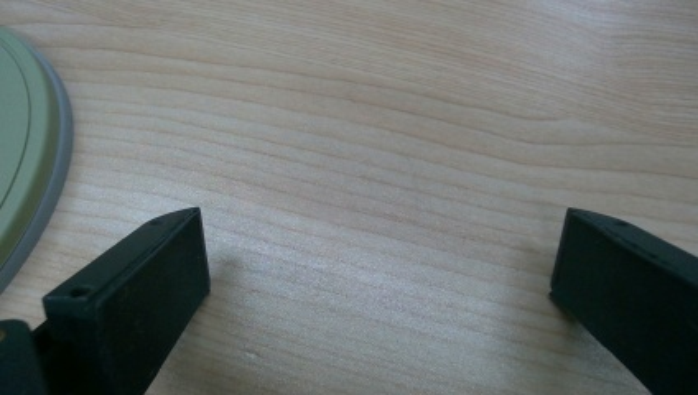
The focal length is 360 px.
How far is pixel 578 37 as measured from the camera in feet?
0.449

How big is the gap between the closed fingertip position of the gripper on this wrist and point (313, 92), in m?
0.049

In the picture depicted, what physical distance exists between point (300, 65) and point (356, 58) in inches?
0.82

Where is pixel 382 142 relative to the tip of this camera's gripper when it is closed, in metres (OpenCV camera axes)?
(0.002, -0.024, 0.003)

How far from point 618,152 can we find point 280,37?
0.407 feet

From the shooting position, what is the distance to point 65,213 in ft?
0.344

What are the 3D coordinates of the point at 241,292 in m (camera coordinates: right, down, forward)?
(-0.028, 0.025, 0.094)

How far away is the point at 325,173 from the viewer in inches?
4.33

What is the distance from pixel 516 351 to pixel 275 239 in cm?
6.8

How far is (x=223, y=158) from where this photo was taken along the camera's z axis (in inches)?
4.44

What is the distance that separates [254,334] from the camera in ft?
0.293

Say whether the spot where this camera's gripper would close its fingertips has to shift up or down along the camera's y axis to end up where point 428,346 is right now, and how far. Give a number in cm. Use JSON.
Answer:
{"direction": "down", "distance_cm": 3.0}

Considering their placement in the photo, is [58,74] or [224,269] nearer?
[224,269]

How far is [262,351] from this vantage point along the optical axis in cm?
8.8

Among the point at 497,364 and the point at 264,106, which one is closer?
the point at 497,364

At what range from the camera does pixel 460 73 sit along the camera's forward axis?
0.129 meters

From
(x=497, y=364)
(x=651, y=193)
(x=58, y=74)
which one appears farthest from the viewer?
(x=58, y=74)

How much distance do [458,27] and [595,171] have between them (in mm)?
74

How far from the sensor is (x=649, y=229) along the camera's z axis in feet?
0.330

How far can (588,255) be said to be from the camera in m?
0.073

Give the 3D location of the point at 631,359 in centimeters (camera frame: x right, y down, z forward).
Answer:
(5.2, 3.0, 6.5)

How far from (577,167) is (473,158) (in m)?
0.032

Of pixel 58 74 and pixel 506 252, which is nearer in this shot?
pixel 506 252

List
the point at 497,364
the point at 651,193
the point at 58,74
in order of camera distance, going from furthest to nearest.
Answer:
the point at 58,74 → the point at 651,193 → the point at 497,364

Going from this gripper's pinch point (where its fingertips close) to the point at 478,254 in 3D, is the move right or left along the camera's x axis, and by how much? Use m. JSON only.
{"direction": "right", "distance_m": 0.027}

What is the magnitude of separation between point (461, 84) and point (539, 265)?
66 mm

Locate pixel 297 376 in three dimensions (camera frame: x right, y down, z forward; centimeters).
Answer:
(-1.2, 4.3, 8.5)
